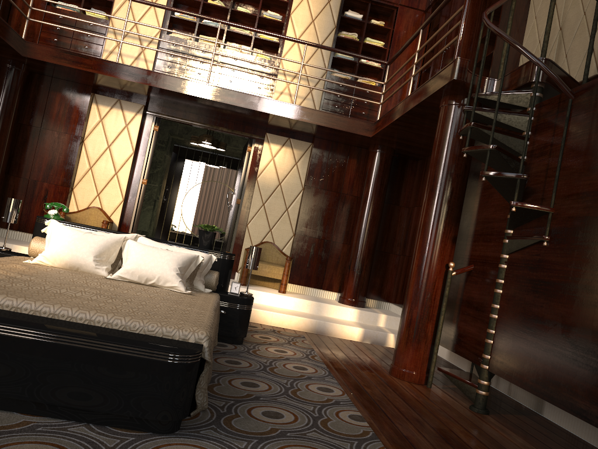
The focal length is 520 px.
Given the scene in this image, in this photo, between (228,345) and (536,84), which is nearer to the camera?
(536,84)

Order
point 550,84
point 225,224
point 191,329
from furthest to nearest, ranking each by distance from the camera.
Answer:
1. point 225,224
2. point 550,84
3. point 191,329

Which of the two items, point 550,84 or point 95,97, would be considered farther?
point 95,97

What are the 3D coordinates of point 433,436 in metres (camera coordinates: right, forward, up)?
(0.69, 2.67, -1.09)

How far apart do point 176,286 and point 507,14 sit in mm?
4048

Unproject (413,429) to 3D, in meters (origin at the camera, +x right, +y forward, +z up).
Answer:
(0.60, 2.72, -1.08)

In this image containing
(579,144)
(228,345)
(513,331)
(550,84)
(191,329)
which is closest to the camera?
(191,329)

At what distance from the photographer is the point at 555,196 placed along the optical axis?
9.94ft

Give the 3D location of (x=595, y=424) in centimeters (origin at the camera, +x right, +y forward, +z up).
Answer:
(136, 237, -91)

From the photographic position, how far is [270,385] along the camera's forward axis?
2.98m

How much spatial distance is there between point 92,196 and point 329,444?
485 cm

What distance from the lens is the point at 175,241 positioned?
8.13m

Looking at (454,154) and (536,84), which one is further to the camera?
(454,154)

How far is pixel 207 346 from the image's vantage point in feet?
7.30

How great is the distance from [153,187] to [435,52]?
174 inches

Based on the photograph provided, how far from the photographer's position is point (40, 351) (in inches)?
75.3

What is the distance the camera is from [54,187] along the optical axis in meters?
6.01

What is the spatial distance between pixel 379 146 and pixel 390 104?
0.87 metres

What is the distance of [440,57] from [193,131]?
3810mm

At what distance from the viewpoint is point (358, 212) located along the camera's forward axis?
6176 mm

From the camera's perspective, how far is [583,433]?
10.6 ft

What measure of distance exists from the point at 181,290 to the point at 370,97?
168 inches

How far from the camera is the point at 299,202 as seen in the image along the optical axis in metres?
6.47
